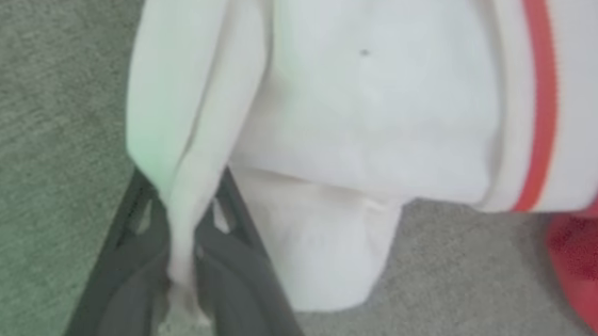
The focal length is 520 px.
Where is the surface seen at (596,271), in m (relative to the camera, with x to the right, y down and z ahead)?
(0.071, 0.024, 0.148)

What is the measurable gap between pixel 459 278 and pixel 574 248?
0.03m

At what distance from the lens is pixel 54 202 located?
0.11 metres

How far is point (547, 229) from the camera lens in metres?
0.16

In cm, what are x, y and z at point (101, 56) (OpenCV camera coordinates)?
(-4.0, -2.3, 10.2)

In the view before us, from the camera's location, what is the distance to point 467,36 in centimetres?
9.7

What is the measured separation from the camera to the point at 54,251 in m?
0.11

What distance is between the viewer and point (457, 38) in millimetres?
96

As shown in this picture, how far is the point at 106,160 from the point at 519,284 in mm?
119

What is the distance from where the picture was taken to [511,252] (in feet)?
0.52

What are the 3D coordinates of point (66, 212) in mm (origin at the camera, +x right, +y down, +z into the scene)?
(-49, 10, 108)

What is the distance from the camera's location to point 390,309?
0.490 feet

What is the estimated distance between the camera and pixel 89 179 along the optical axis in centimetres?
10.8

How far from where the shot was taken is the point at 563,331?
17.9 centimetres
